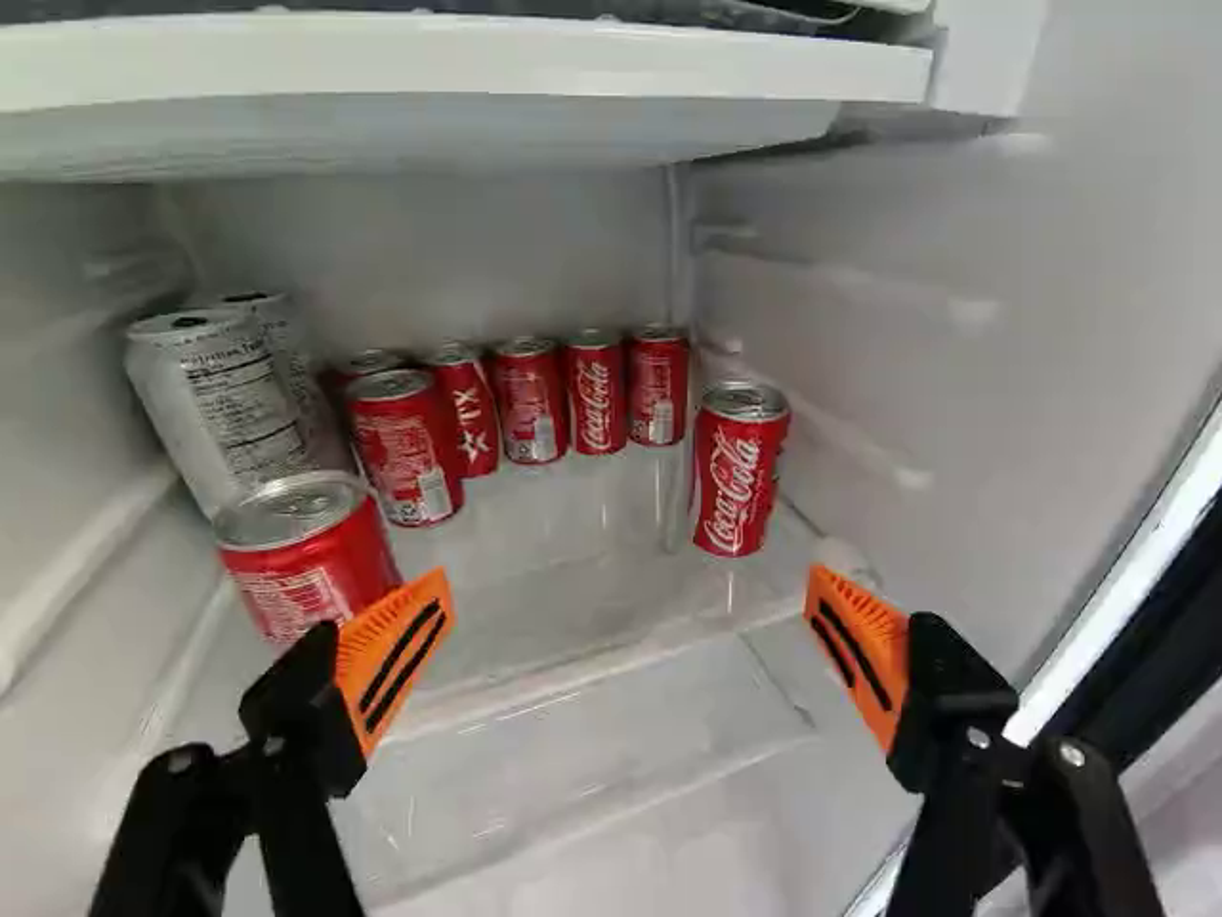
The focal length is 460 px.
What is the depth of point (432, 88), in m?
0.12
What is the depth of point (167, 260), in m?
0.28
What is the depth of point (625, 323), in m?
0.43
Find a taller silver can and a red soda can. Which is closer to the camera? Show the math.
Taller silver can: pixel (201, 371), depth ≈ 22.8 cm
Red soda can: pixel (401, 411), depth ≈ 29.1 cm
Comparison: 22.8 < 29.1
Answer: taller silver can
